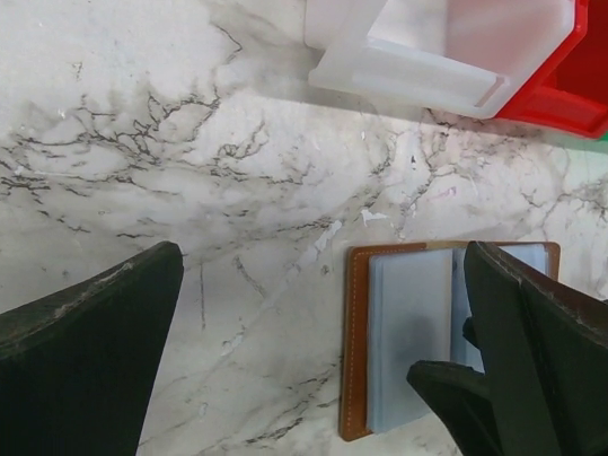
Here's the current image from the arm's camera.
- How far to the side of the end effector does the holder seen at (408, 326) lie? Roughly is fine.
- 4 centimeters right
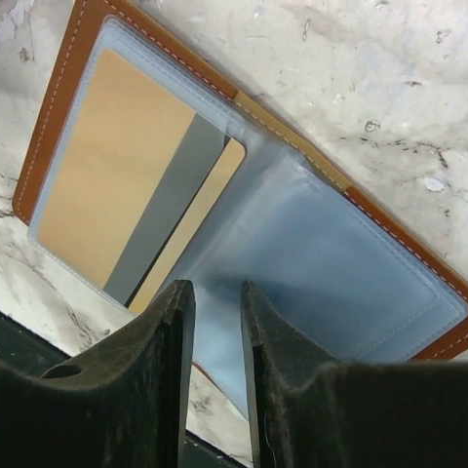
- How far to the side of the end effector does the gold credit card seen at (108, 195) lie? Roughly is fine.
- 4 centimeters left
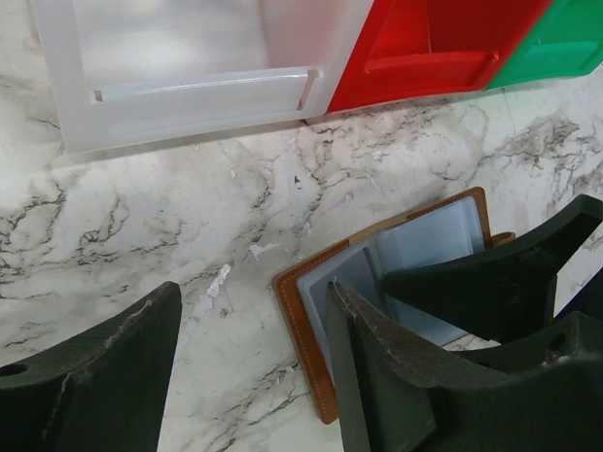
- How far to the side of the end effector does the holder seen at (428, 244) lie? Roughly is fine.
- 11 centimeters right
